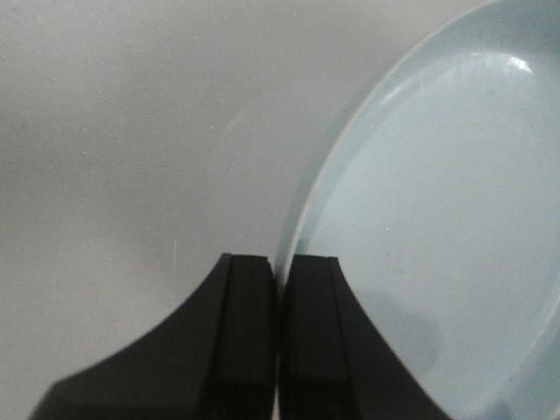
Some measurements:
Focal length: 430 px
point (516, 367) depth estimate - 181 mm
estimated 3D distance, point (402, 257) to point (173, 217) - 117 mm
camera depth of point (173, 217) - 215 mm
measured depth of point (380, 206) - 142 mm
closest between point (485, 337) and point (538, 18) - point (538, 18)
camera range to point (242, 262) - 110 mm
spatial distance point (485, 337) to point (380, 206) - 78 mm
